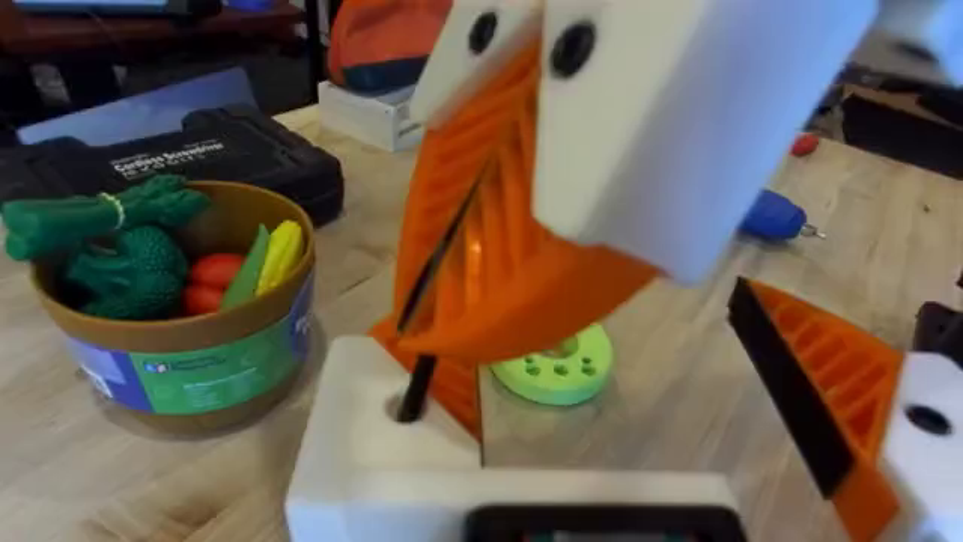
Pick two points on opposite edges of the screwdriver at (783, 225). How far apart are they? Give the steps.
Real size: about 3.9 cm
Opposite edges: (779, 240), (792, 202)
Size in the image = sqrt((792 - 779)^2 + (240 - 202)^2) = 40 px
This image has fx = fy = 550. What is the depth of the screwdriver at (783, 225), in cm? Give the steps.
Depth = focal length * real size / size in the image = 550 * 3.9 / 40 = 53.6 cm
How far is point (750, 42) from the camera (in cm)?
9.0
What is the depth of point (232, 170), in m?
0.441
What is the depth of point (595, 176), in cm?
9.7
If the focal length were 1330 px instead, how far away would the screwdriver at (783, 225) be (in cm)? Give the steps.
Depth = focal length * real size / size in the image = 1330 * 3.9 / 40 = 129.7 cm
